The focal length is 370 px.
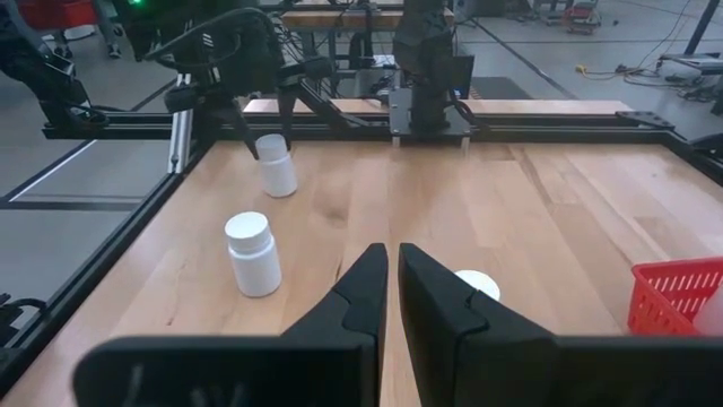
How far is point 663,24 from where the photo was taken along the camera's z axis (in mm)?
4141

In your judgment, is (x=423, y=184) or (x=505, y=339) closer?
(x=505, y=339)

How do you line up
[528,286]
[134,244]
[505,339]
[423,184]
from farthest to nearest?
[423,184] > [134,244] > [528,286] > [505,339]

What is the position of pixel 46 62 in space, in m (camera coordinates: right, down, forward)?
(-0.468, -0.210, 0.537)

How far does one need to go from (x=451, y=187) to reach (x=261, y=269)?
0.276 metres

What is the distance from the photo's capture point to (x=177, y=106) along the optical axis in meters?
0.375

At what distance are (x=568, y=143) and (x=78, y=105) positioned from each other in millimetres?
806

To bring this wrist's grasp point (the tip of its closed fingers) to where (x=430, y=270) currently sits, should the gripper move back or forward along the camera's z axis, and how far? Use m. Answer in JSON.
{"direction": "back", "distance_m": 0.025}

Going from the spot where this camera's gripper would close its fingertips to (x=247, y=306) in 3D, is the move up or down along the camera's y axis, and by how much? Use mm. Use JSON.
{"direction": "down", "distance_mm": 74}

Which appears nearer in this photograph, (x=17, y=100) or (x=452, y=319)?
(x=452, y=319)

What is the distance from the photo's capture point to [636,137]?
573mm

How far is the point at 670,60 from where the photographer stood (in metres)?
3.544

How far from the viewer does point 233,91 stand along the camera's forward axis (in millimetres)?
390

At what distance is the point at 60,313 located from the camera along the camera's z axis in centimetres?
31.9

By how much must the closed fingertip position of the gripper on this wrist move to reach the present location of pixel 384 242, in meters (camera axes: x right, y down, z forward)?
(0.015, 0.024, 0.285)

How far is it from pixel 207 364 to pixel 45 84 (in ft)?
2.362

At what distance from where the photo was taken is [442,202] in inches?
17.86

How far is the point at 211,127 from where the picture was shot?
596 mm

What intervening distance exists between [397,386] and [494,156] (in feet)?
1.297

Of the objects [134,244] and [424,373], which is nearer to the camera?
[424,373]

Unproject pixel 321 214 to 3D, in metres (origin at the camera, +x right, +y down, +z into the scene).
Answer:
(-0.048, 0.013, 0.437)

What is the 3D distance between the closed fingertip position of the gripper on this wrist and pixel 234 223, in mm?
232

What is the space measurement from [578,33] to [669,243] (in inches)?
205.19

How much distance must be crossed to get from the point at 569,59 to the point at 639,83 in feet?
2.367

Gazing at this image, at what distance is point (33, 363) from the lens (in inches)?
11.14

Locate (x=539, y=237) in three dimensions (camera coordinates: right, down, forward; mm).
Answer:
(195, 38, 396)

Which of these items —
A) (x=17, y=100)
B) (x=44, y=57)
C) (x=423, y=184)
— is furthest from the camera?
(x=17, y=100)
